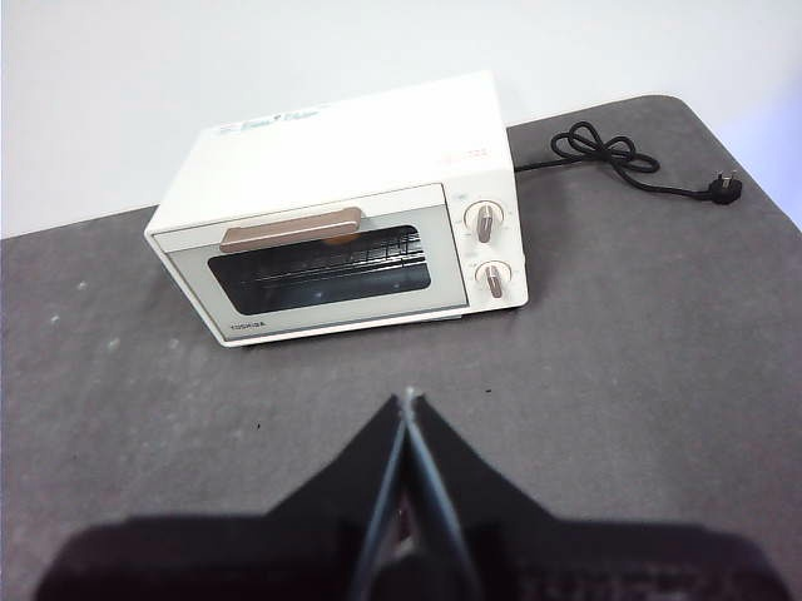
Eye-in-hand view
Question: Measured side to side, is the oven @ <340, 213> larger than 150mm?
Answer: yes

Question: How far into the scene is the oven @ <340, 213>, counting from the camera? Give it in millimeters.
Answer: 519

